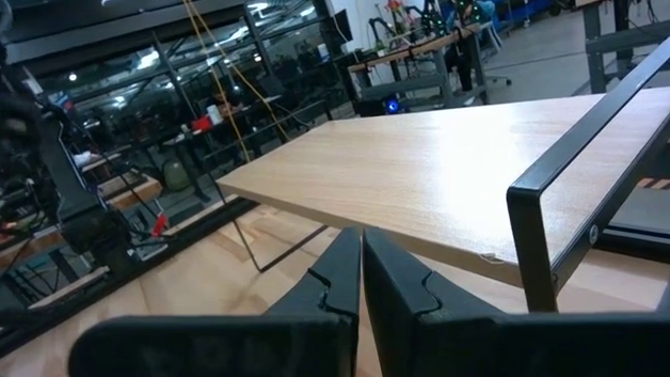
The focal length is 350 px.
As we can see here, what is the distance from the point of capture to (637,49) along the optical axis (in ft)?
7.484

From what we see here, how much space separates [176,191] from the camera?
4.118 meters

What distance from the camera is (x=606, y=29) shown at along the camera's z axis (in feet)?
7.718

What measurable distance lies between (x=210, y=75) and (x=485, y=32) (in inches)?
125.89

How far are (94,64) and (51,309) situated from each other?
14.195 feet

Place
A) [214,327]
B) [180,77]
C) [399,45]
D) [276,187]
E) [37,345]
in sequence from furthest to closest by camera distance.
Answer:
[180,77]
[399,45]
[37,345]
[276,187]
[214,327]

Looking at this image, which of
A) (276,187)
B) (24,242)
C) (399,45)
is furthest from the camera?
(399,45)

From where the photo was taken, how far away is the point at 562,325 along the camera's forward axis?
35 millimetres

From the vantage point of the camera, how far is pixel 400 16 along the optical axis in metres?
3.407

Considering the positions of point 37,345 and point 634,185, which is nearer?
point 634,185

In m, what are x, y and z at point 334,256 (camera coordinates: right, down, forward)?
(0.000, 0.016, 0.082)

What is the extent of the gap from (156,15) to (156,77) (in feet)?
2.937

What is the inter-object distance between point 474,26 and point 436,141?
11.800 ft

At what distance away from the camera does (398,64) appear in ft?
11.806

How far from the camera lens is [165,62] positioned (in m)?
4.096

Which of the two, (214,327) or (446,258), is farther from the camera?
(446,258)

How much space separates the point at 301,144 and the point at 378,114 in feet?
10.545

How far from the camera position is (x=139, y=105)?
12.811 feet

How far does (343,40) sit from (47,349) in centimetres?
407.6

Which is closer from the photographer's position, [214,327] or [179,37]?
[214,327]

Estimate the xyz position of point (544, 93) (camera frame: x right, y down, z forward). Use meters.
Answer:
(2.006, -0.908, 3.291)

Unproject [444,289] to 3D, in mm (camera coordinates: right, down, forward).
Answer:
(21, 19, 67)

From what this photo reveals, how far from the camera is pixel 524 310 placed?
0.283m
